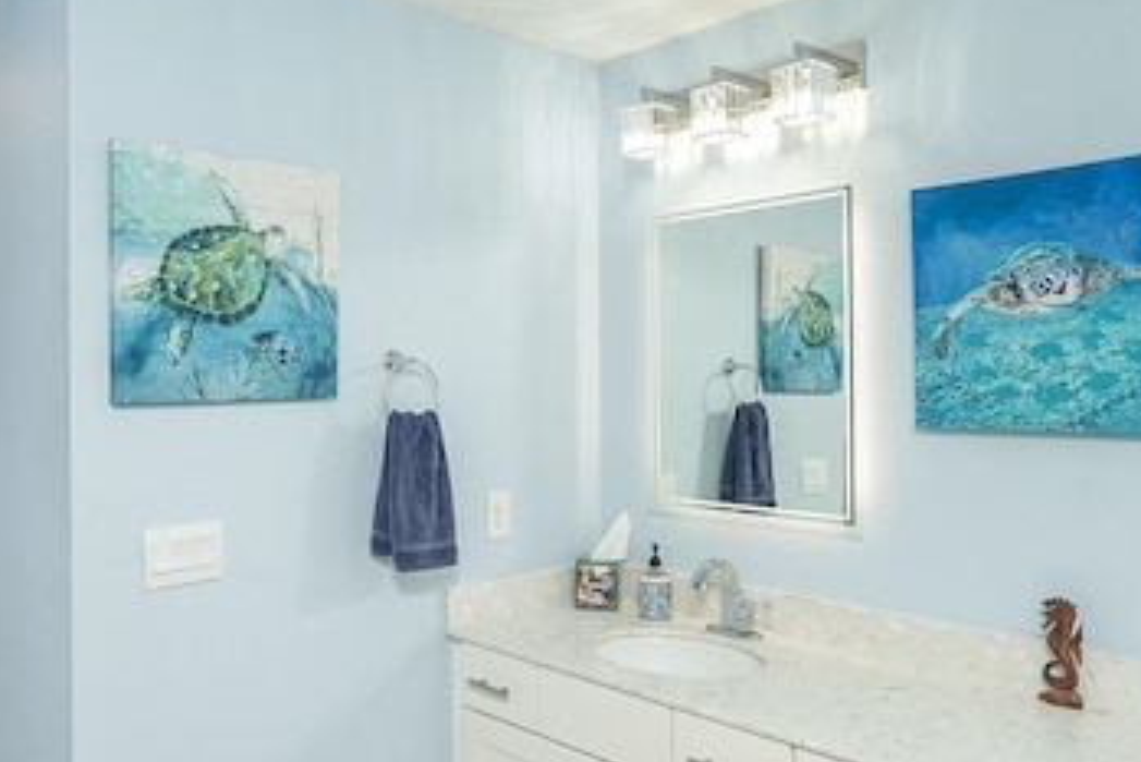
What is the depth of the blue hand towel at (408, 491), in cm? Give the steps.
Edge pixels: (411, 410), (411, 572)
Real size ~ 36.8 cm
Size in pixels = 572 - 410 = 162 px
Focal length ~ 970 px
Distance from the camera = focal length * real size / size in pixels = 970 * 36.8 / 162 = 220.3 cm
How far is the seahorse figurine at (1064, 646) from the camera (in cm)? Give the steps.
Edge pixels: (1061, 597), (1061, 708)
Real size ~ 20.9 cm
Size in pixels = 708 - 597 = 111 px
Distance from the camera = focal length * real size / size in pixels = 970 * 20.9 / 111 = 182.6 cm
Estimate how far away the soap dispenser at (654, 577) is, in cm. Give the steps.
Edge pixels: (655, 543), (654, 622)
Real size ~ 20.1 cm
Size in pixels = sqrt((655 - 654)**2 + (622 - 543)**2) = 79 px
Distance from the camera = focal length * real size / size in pixels = 970 * 20.1 / 79 = 246.8 cm
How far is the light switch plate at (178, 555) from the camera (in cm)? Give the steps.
Edge pixels: (142, 555), (224, 555)
Real size ~ 16.5 cm
Size in pixels = 224 - 142 = 82 px
Distance from the camera = focal length * real size / size in pixels = 970 * 16.5 / 82 = 195.2 cm
